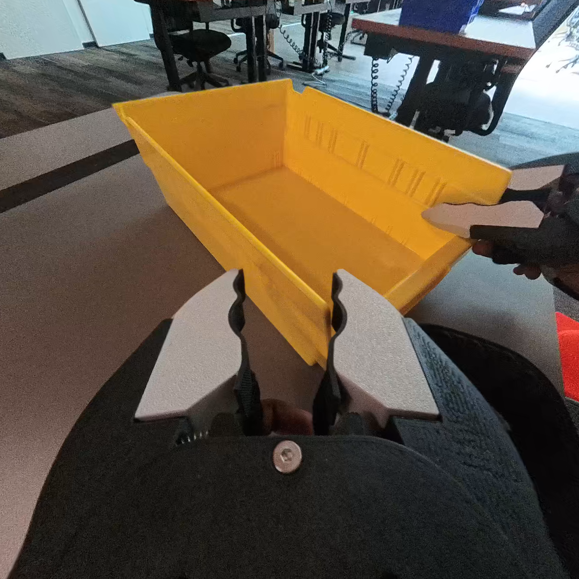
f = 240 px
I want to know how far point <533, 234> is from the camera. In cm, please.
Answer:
~17.1cm
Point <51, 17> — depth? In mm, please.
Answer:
~2944mm
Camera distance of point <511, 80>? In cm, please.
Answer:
~121.2cm
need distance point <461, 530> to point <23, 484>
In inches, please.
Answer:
~8.6in
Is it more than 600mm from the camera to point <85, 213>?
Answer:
No
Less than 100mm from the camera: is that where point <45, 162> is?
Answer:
No
